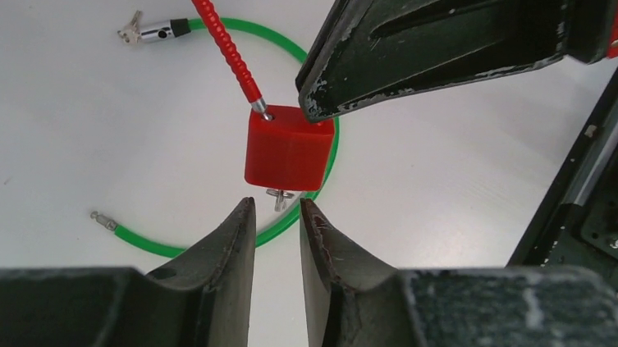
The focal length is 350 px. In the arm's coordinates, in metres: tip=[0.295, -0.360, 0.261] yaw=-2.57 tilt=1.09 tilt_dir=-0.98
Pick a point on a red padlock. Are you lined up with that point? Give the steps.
Red padlock: pixel (290, 143)
Going straight down, the gripper lands at: (288, 226)
Offset right in the image ≈ 0.006 m
Offset up in the image ≈ 0.022 m
Image right, in the arm's axes = (cos(yaw), sin(yaw)) = (cos(-2.57), sin(-2.57)) = (-0.841, -0.541)
Image up, in the arm's axes = (-sin(yaw), cos(yaw)) = (0.541, -0.841)
Move = offset right * image right + offset up * image up = 0.006 * (-0.841, -0.541) + 0.022 * (0.541, -0.841) = (0.007, -0.022) m
Goal = tip + move = (0.295, -0.360) + (0.007, -0.022) = (0.302, -0.382) m
Length of the move = sqrt(0.007^2 + (-0.022)^2) = 0.023 m
Lined up (within 0.02 m)? 0.023 >= 0.02, so no
